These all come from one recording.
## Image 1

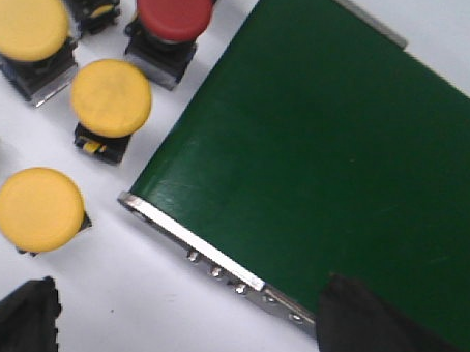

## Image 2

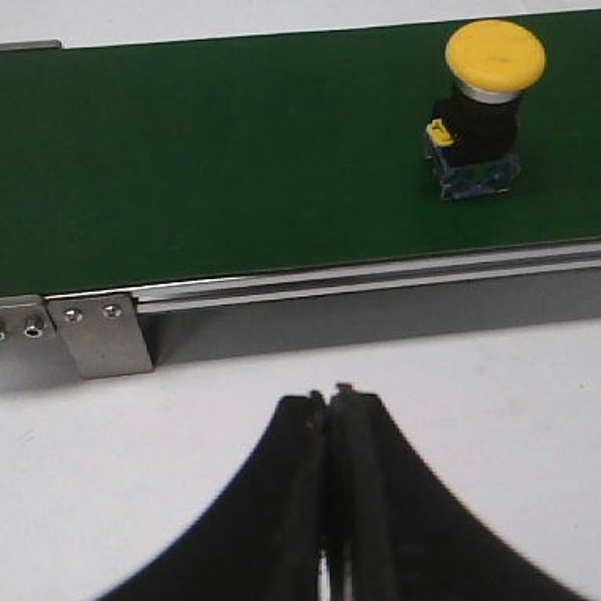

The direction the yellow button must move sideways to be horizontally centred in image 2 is left.
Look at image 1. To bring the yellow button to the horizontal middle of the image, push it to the right.
